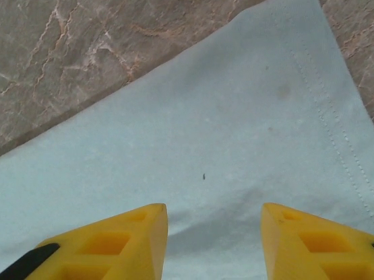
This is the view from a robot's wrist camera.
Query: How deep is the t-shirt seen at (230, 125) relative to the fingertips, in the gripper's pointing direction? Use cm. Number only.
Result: 6.5
